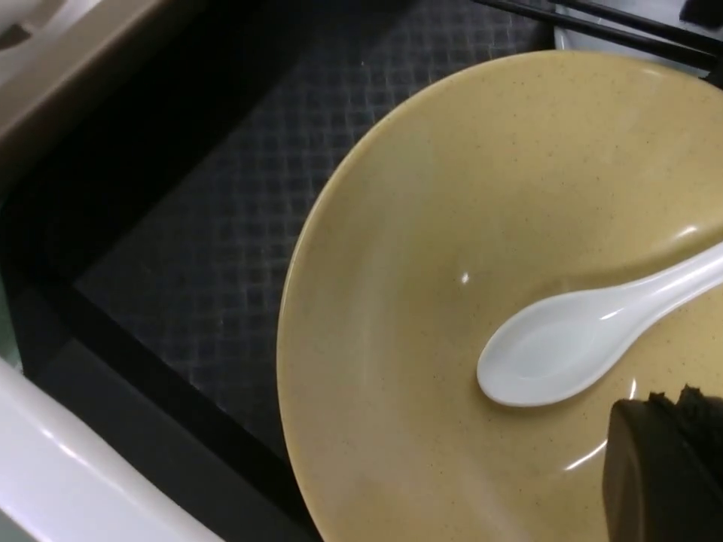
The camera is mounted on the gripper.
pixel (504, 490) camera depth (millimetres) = 288
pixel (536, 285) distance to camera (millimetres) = 307
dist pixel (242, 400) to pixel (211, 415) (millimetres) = 16
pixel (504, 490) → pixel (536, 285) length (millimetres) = 92
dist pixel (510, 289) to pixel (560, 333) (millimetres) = 30
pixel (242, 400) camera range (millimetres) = 299
